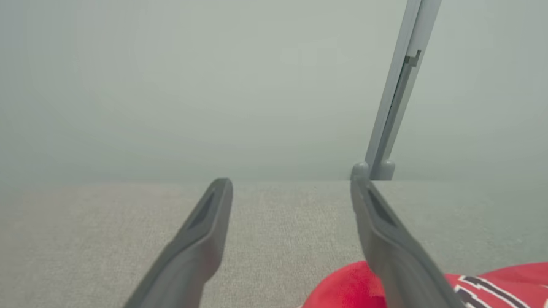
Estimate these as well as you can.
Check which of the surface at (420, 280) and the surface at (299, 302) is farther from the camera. The surface at (299, 302)
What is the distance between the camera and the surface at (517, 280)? Roughly 207 mm
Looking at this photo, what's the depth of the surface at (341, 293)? Roughly 164 mm
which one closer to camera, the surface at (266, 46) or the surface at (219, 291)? The surface at (219, 291)
